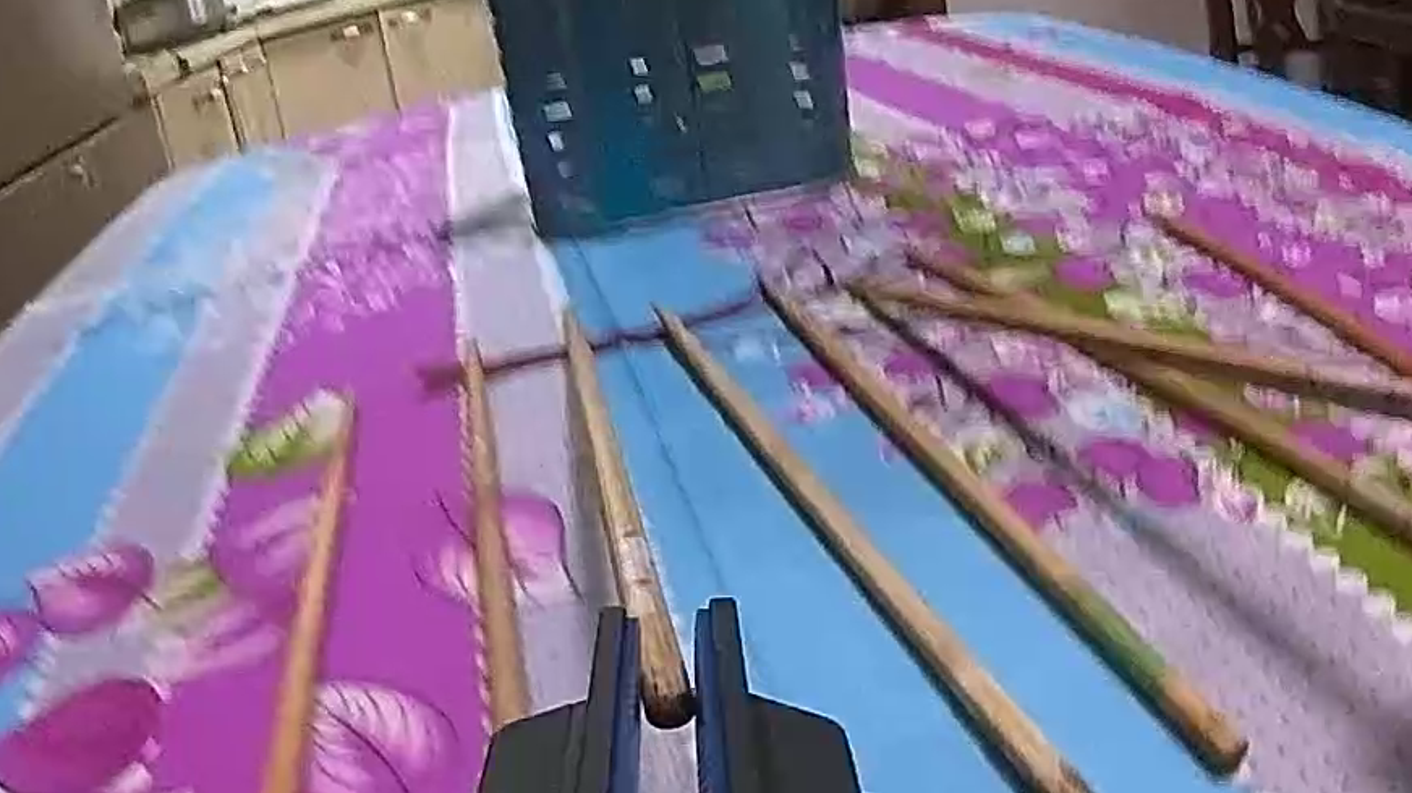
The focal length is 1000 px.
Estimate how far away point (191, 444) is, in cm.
30.6
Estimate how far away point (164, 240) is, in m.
0.567
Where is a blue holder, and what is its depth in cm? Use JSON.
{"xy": [672, 62], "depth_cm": 39.5}
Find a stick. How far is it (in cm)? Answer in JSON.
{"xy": [606, 468], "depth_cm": 24.5}
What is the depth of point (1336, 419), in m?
0.218
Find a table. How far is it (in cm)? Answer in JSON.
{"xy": [148, 274], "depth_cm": 50.3}
